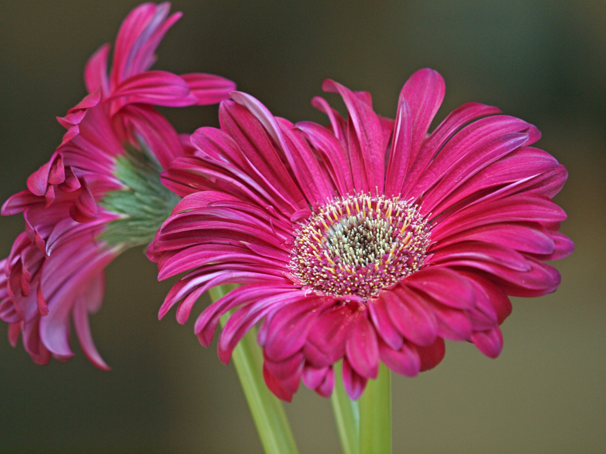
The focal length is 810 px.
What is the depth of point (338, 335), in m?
0.154
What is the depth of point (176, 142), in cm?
20.2
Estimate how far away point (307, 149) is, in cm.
19.1
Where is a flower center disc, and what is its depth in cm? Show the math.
Location: (359, 246)
Endpoints: (290, 264), (428, 228)
Apparent size = sqrt((428 - 290)^2 + (264 - 228)^2) = 143 px
Actual size: about 3.5 cm
Distance from the camera = focal length * actual size / apparent size = 810 * 3.5 / 143 = 19.8 cm
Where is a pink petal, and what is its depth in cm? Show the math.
Location: (363, 140)
Endpoints: (342, 85), (380, 193)
Apparent size = sqrt((380 - 342)^2 + (193 - 85)^2) = 114 px
Actual size: about 2.7 cm
Distance from the camera = focal length * actual size / apparent size = 810 * 2.7 / 114 = 19.2 cm
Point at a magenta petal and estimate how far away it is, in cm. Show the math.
Location: (509, 237)
Endpoints: (441, 241), (553, 240)
Apparent size = sqrt((553 - 441)^2 + (241 - 240)^2) = 112 px
Actual size: about 2.2 cm
Distance from the camera = focal length * actual size / apparent size = 810 * 2.2 / 112 = 15.9 cm
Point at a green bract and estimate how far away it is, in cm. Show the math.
Location: (137, 200)
Endpoints: (129, 246), (145, 146)
Apparent size = sqrt((145 - 129)^2 + (246 - 146)^2) = 101 px
Actual size: about 2.6 cm
Distance from the camera = focal length * actual size / apparent size = 810 * 2.6 / 101 = 20.9 cm
